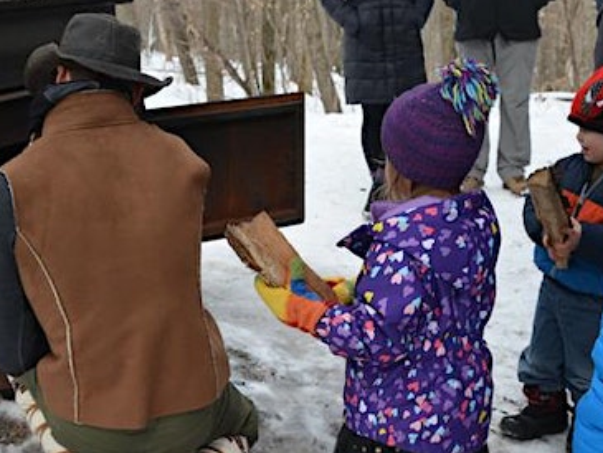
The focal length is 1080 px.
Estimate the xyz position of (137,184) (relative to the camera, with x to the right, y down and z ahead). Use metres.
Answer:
(-0.44, -0.11, 2.88)

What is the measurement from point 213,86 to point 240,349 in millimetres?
11624

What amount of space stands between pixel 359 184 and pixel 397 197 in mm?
4401

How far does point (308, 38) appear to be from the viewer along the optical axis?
17965 mm

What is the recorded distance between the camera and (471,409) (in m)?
2.68

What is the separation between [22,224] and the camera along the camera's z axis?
9.06 feet

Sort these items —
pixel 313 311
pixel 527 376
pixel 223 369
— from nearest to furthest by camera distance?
pixel 313 311 < pixel 223 369 < pixel 527 376

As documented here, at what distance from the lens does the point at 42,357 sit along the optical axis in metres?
2.99

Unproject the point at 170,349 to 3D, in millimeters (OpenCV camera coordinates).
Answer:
(-358, 337, 2947)

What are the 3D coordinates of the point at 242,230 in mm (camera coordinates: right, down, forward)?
(-153, 11, 2778)

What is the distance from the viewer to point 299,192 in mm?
4436

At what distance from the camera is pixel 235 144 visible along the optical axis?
4.23 meters

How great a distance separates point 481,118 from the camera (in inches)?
101

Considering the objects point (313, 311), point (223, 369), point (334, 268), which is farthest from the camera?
point (334, 268)

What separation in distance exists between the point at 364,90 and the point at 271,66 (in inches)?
276

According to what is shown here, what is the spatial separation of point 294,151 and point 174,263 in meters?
1.52

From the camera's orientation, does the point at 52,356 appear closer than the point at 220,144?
Yes

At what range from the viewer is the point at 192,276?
9.85ft

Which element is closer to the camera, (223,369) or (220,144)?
(223,369)

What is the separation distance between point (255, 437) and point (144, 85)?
3.85ft

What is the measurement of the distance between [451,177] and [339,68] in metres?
23.2

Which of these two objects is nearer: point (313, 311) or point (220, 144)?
point (313, 311)

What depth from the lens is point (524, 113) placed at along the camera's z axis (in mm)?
6449
